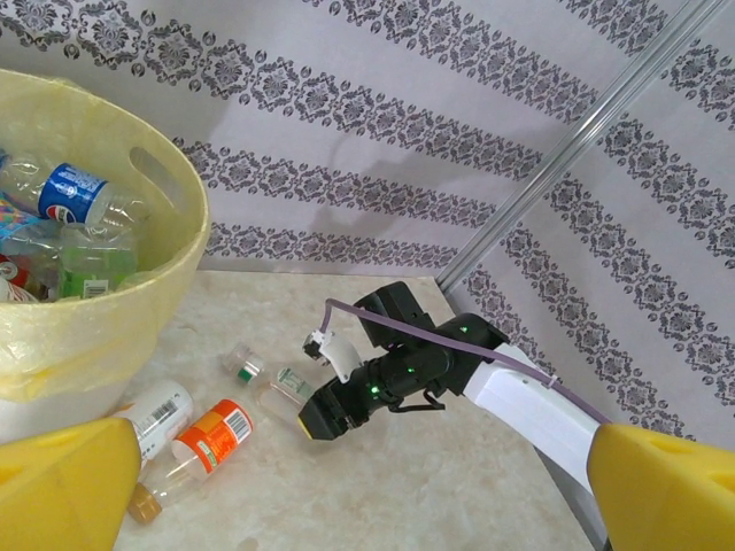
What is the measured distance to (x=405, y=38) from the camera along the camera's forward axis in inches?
22.30

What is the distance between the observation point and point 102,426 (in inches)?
3.34

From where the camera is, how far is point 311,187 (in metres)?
0.706

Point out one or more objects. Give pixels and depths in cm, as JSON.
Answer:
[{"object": "blue label", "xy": [71, 192], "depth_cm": 41.6}]

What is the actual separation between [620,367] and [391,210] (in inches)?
19.29

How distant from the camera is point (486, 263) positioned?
1.013 meters

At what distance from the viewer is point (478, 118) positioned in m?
0.724

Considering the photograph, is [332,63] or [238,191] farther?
[238,191]

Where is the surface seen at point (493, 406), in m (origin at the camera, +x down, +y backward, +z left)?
(0.126, -0.444, -0.131)

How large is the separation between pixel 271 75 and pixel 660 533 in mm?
566

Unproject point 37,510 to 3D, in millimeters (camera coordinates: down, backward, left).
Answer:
(35, -67, 48)

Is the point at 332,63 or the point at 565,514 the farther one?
the point at 565,514

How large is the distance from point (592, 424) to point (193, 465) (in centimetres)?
41.2

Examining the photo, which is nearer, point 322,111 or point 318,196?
point 322,111

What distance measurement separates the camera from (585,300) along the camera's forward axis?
2.742 ft

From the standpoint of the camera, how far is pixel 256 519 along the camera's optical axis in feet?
1.760

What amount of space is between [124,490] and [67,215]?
413 millimetres

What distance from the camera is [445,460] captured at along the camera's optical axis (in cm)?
73.6
